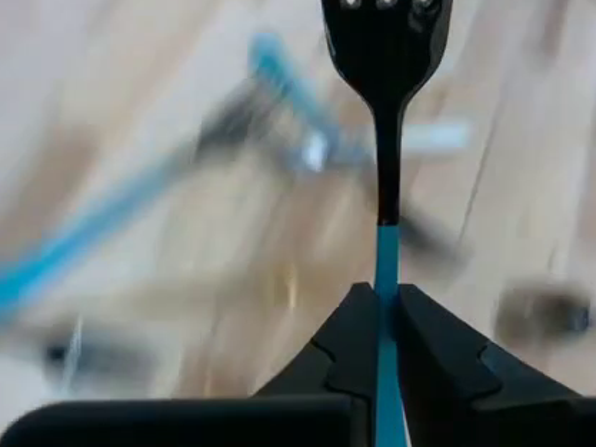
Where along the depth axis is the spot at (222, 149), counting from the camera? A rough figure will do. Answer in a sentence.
The spot at (222, 149) lies at roughly 29 centimeters from the camera.
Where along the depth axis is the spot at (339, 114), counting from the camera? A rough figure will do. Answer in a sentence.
The spot at (339, 114) lies at roughly 32 centimeters from the camera.
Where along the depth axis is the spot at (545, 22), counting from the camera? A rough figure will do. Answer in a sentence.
The spot at (545, 22) lies at roughly 41 centimeters from the camera.
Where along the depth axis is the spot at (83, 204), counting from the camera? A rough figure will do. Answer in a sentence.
The spot at (83, 204) lies at roughly 26 centimeters from the camera.
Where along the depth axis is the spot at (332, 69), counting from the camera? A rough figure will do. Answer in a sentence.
The spot at (332, 69) lies at roughly 33 centimeters from the camera.
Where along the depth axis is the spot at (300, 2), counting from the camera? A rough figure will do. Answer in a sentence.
The spot at (300, 2) lies at roughly 35 centimeters from the camera.
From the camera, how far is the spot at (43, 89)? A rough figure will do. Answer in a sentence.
The scene depth at the spot at (43, 89) is 28 centimeters.
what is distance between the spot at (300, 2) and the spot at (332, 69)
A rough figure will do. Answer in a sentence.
Measured point to point, the spot at (300, 2) and the spot at (332, 69) are 6 centimeters apart.
